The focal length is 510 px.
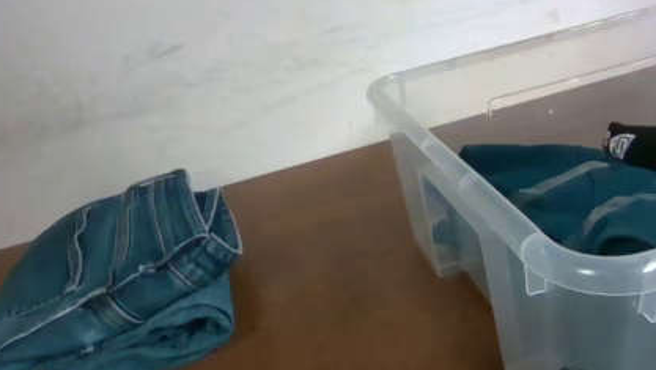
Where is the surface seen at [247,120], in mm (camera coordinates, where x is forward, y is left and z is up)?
(603, 95, 75)

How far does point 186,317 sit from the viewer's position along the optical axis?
13.67 inches

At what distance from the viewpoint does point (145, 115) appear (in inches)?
22.69

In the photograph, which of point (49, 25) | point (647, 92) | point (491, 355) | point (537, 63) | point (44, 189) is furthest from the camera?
point (44, 189)

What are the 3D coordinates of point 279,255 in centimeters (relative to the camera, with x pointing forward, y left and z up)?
(46.1, 4.5, -6.5)

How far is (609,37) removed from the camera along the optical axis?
1.331 feet

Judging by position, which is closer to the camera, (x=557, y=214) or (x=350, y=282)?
(x=557, y=214)

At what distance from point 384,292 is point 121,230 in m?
0.242

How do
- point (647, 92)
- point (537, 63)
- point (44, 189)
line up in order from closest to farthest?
point (537, 63)
point (647, 92)
point (44, 189)

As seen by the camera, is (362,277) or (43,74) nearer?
(362,277)

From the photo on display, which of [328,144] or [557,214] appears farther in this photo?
[328,144]

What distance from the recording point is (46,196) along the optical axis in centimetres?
58.8

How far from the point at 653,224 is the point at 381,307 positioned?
180mm

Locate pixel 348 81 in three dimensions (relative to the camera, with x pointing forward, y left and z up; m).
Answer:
(0.611, -0.023, 0.121)

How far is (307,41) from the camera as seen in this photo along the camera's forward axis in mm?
583

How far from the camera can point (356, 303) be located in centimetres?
38.1

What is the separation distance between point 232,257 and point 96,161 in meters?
0.293

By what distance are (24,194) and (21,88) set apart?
0.124 m

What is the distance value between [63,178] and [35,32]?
0.533ft

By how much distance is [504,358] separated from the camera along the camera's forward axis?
0.947ft

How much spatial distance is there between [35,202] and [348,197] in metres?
0.371

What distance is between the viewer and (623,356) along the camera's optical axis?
0.620 ft

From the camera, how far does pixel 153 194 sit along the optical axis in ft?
1.651
